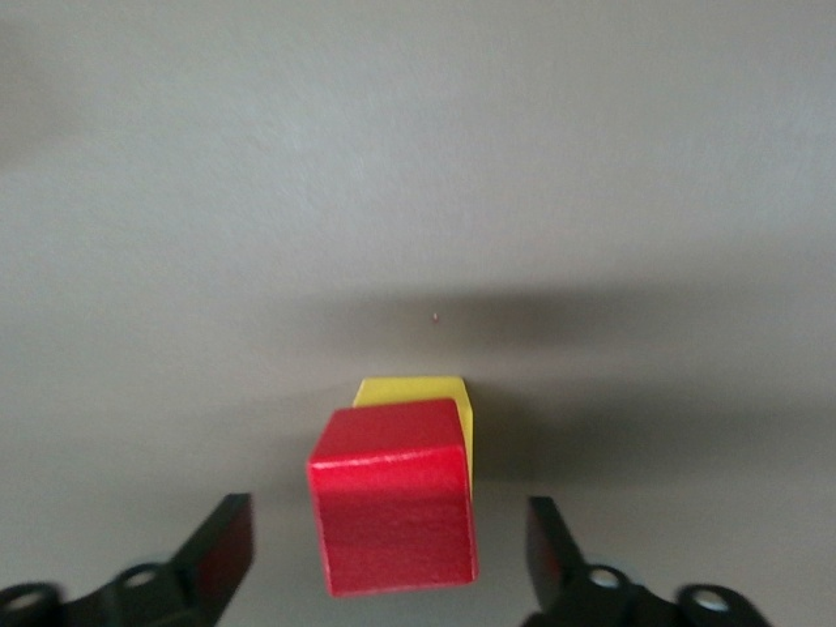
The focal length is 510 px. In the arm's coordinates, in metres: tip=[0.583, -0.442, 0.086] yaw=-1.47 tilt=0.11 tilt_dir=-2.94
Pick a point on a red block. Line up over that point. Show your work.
Red block: pixel (387, 464)
Spot straight below the gripper: (391, 492)
Offset right in the picture: about -0.002 m
Offset up in the picture: about 0.011 m
Picture right, in the arm's axes = (cos(yaw), sin(yaw)) = (cos(-1.47), sin(-1.47)) = (0.101, -0.995)
Picture up, in the arm's axes = (-sin(yaw), cos(yaw)) = (0.995, 0.101)
Move = offset right * picture right + offset up * picture up = -0.002 * (0.101, -0.995) + 0.011 * (0.995, 0.101) = (0.011, 0.003) m
Goal = tip + move = (0.583, -0.442) + (0.011, 0.003) = (0.594, -0.439) m
Distance to move = sqrt(0.011^2 + 0.003^2) = 0.011 m
Lined up to begin with (within 0.02 m)? 0.011 < 0.02, so yes
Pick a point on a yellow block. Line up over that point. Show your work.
Yellow block: pixel (379, 391)
Spot straight below the gripper: (391, 492)
Offset right in the picture: about -0.010 m
Offset up in the picture: about 0.011 m
Picture right, in the arm's axes = (cos(yaw), sin(yaw)) = (cos(-1.47), sin(-1.47)) = (0.101, -0.995)
Picture up, in the arm's axes = (-sin(yaw), cos(yaw)) = (0.995, 0.101)
Move = offset right * picture right + offset up * picture up = -0.010 * (0.101, -0.995) + 0.011 * (0.995, 0.101) = (0.010, 0.011) m
Goal = tip + move = (0.583, -0.442) + (0.010, 0.011) = (0.593, -0.431) m
Distance to move = sqrt(0.010^2 + 0.011^2) = 0.015 m
Lined up to begin with (within 0.02 m)? 0.015 < 0.02, so yes
